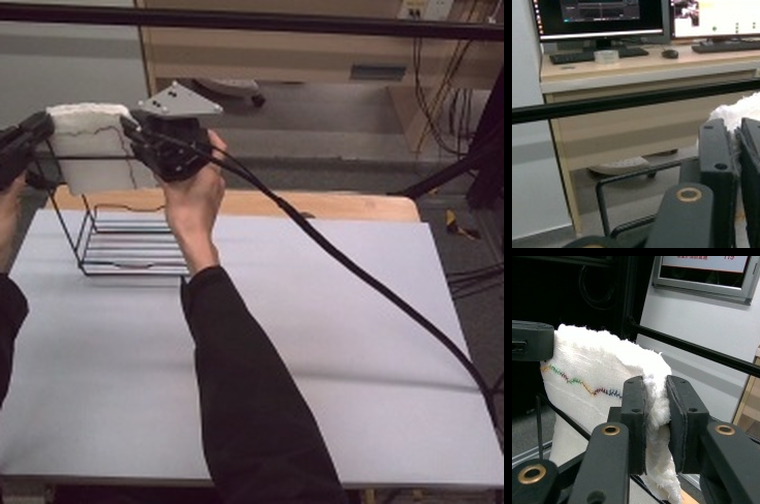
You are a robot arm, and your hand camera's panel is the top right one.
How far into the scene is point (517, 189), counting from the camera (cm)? 133.3 cm.
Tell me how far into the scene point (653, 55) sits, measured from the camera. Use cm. 149.1 cm.
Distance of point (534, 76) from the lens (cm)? 120.1 cm.
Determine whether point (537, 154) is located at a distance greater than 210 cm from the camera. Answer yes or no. No.
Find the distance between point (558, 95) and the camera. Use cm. 125.0 cm.
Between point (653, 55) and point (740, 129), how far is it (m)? 1.423 m.
